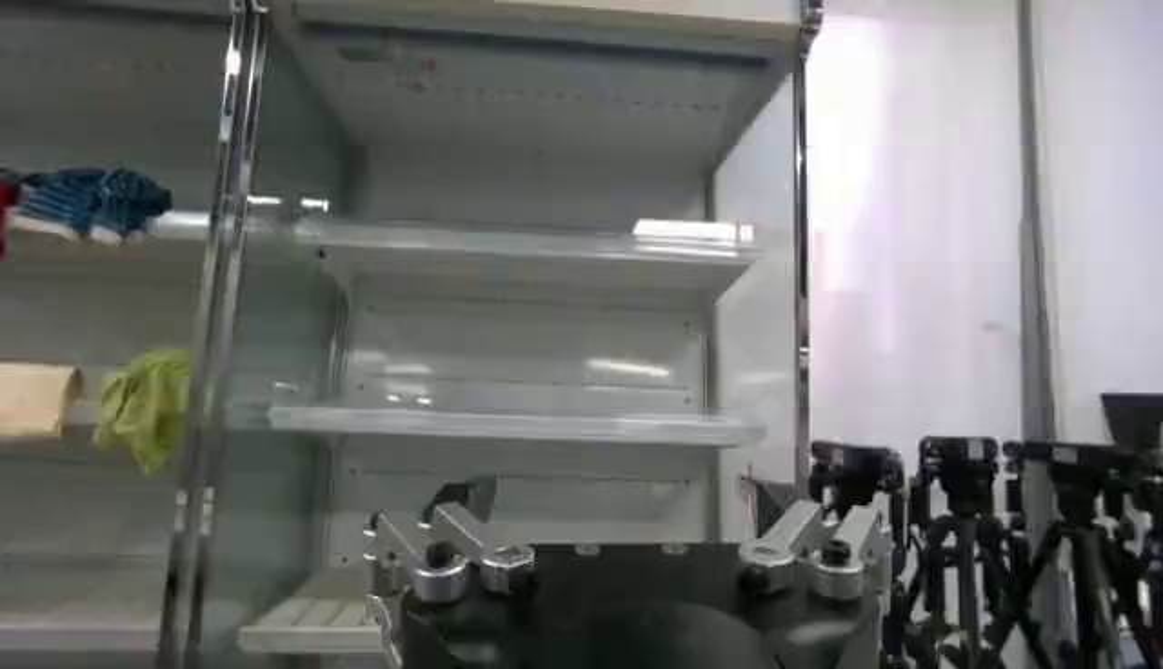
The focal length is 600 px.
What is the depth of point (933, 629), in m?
1.189
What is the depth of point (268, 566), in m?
1.126
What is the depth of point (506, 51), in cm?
112.0
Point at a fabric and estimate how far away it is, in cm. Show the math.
Location: (148, 389)
Endpoints: (135, 459), (151, 351)
Apparent size = √((151 − 135)² + (459 − 351)²) = 109 px
Real size ≈ 19.4 cm
Distance from the camera = focal length × real size / apparent size = 600 × 19.4 / 109 = 106.8 cm
